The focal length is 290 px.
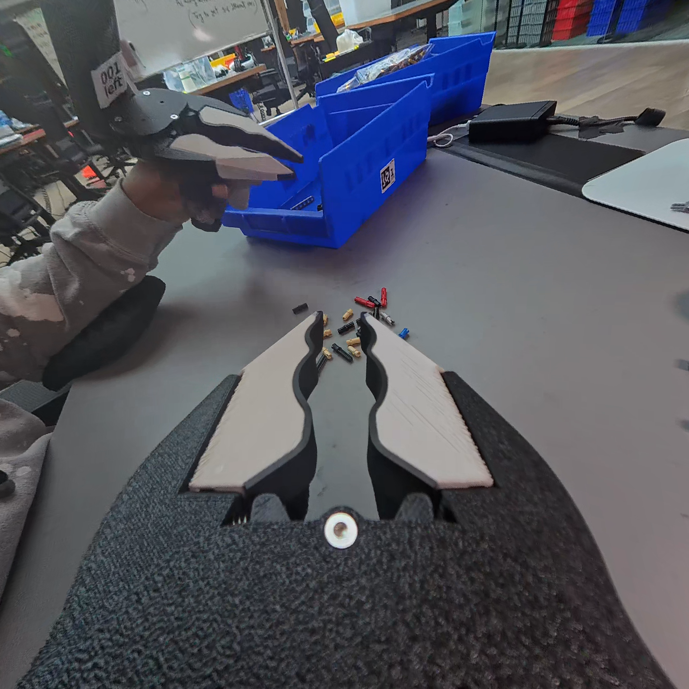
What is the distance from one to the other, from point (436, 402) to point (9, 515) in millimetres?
298

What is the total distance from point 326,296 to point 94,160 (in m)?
6.893

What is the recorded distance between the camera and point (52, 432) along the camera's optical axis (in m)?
0.276

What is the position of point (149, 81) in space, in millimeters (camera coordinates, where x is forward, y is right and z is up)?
(2104, -1419, 1913)

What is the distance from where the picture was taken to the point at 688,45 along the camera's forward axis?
7.830ft

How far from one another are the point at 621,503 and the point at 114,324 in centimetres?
45.0

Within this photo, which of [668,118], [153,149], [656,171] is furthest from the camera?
[668,118]

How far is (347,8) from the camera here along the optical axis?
10.844ft

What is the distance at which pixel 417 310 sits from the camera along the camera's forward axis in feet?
0.852

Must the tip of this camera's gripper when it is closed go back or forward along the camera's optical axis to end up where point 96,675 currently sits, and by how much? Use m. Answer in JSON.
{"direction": "back", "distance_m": 0.116}

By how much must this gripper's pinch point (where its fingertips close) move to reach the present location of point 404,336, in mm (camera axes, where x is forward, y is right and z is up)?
(87, 50, -8)

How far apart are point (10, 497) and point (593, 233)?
517 millimetres

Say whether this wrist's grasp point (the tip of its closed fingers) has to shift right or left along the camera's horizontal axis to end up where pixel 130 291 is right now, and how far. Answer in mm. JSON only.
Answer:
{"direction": "left", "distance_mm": 259}

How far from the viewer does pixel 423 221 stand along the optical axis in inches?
13.96

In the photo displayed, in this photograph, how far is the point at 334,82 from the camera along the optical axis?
2.040 feet

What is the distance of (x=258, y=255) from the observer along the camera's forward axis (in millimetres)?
403

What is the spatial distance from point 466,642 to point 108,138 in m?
0.377

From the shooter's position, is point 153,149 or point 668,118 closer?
point 153,149

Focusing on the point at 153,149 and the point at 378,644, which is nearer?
the point at 378,644

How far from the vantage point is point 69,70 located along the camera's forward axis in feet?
0.706

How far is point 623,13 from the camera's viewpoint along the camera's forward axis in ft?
9.760

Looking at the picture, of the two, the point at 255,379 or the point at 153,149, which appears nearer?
the point at 255,379

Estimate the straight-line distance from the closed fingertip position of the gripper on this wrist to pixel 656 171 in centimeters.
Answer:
38.8

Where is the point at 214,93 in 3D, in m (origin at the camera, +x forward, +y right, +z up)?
(2.285, -1.026, 1.985)

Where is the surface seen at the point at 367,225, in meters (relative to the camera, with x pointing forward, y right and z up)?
(0.381, 0.030, 0.156)

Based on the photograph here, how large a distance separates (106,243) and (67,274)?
0.054 m

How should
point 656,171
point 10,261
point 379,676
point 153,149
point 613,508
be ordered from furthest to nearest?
point 10,261, point 656,171, point 153,149, point 613,508, point 379,676
